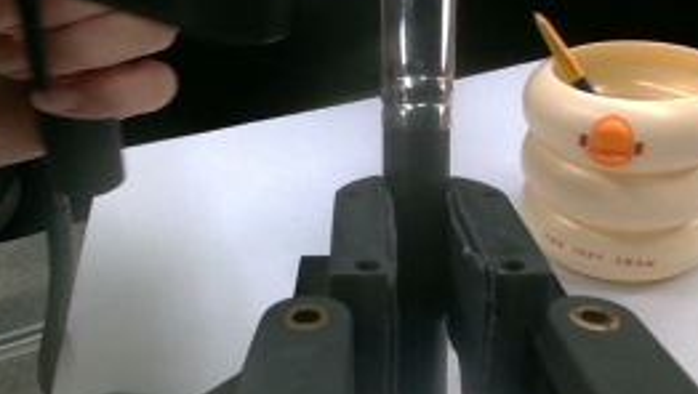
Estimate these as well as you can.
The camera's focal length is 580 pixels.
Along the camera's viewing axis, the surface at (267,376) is 5.8 centimetres out.
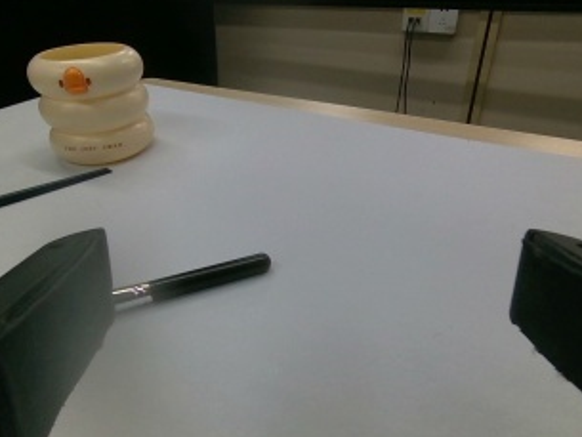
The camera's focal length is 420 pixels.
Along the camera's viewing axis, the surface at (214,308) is 23.1 centimetres out.
